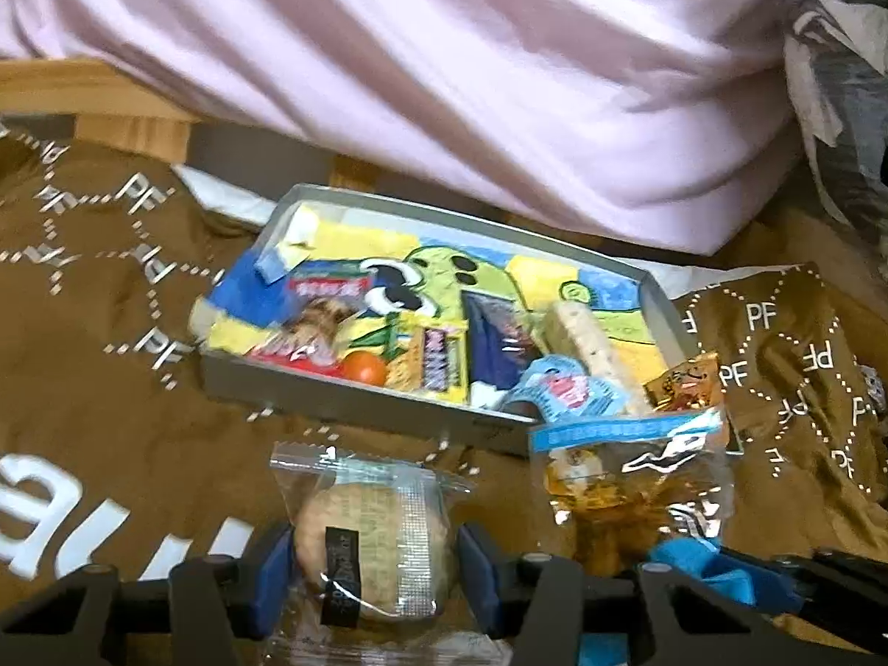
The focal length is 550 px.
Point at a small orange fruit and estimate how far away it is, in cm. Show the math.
Position in the image: (370, 371)
Endpoints: (341, 363), (386, 370)
Size in pixels = sqrt((386 - 341)^2 + (370 - 363)^2) = 46 px
Physical size ≈ 2.6 cm
Distance = focal length * physical size / size in pixels = 550 * 2.6 / 46 = 31.1 cm
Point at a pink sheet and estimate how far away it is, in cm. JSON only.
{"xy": [447, 54], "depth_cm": 41.7}
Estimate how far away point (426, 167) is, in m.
0.46
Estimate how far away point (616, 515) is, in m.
0.17
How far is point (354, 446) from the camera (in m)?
0.30
